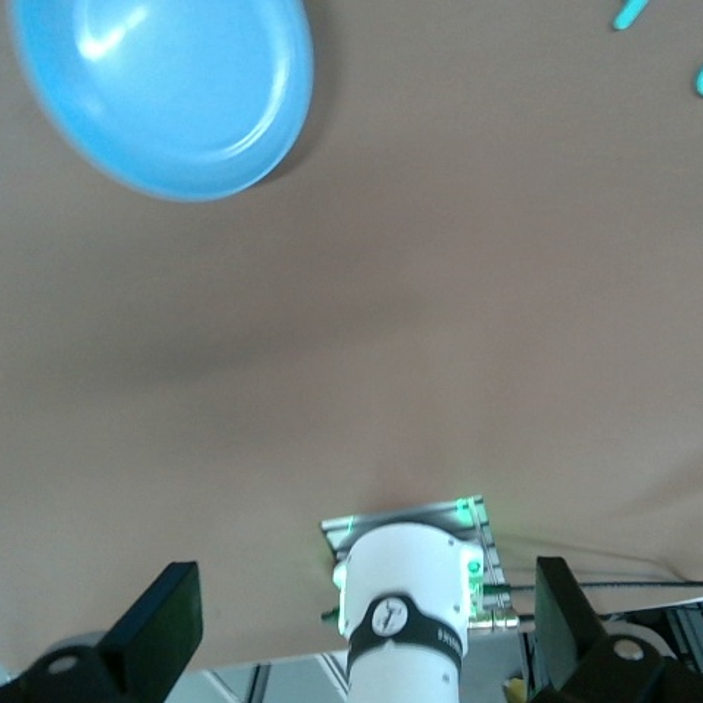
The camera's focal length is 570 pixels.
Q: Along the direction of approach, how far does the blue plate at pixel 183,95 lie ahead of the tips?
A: 272 mm
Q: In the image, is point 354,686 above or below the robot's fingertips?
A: below
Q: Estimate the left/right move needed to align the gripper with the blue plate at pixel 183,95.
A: 155 mm to the left
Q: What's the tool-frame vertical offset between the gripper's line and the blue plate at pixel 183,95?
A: 232 mm up
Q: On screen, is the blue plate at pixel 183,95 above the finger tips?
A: yes
